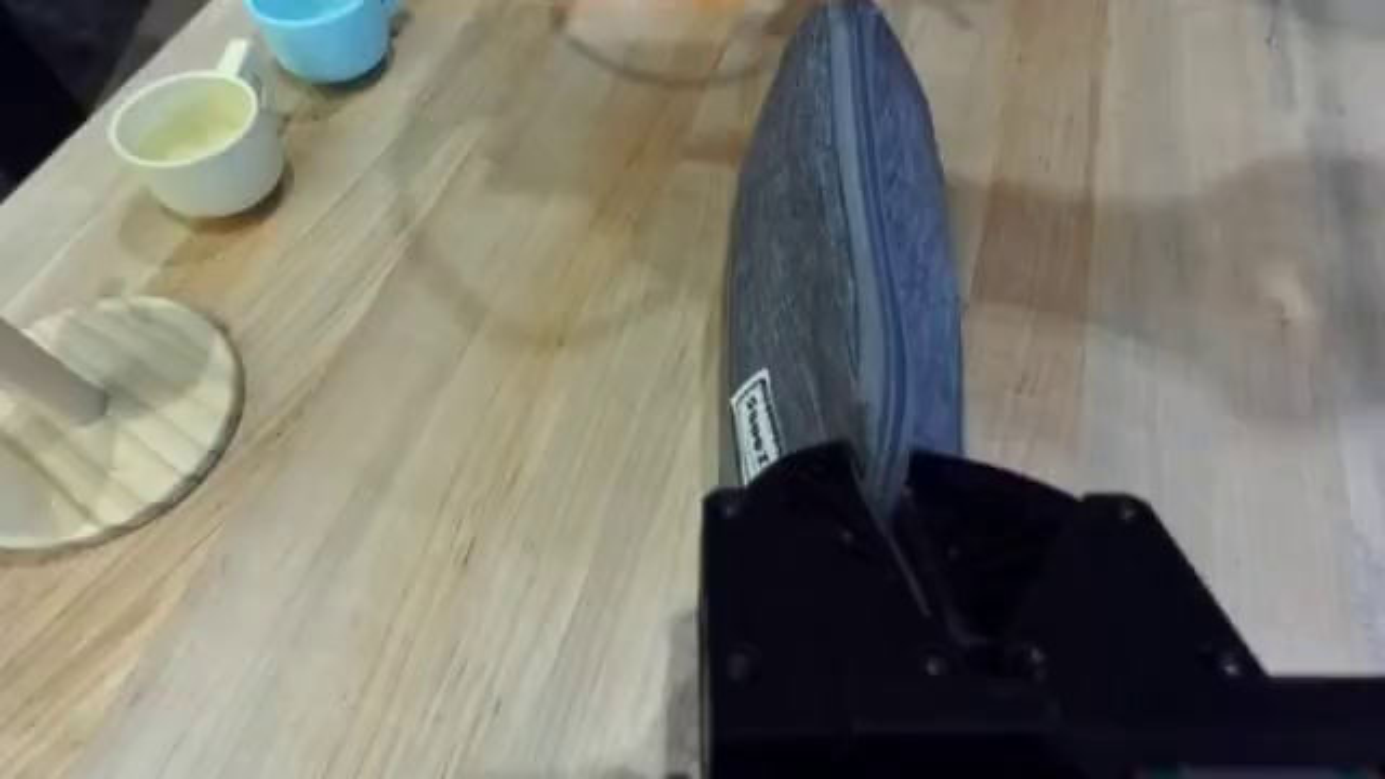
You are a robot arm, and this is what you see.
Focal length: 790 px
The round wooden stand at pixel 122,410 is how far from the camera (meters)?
0.280
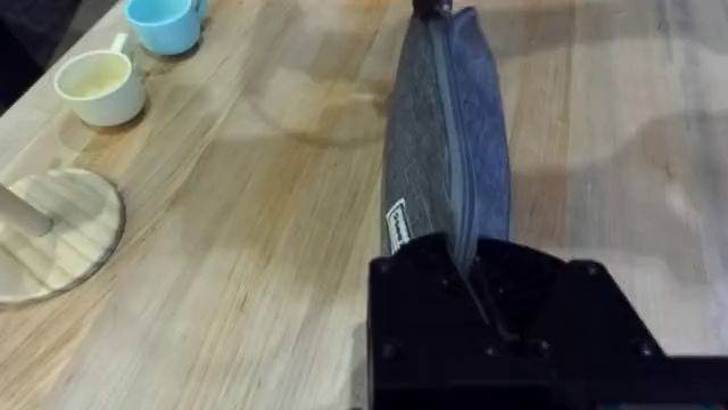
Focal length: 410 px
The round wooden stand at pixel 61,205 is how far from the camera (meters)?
0.288
